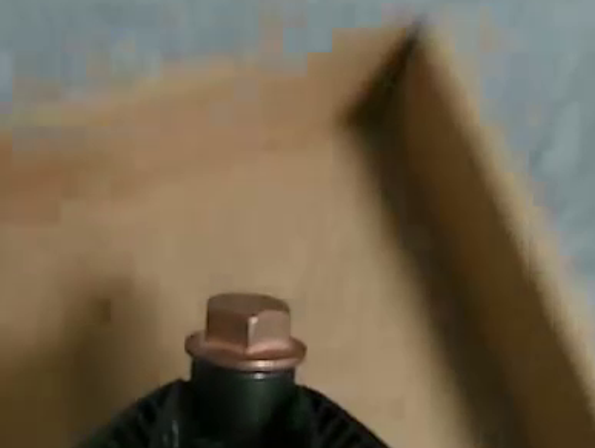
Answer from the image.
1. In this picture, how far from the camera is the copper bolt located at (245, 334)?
It's about 10.7 centimetres away.
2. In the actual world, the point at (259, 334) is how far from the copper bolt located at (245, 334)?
Approximately 0.2 centimetres.
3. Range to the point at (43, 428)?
18.4 centimetres.
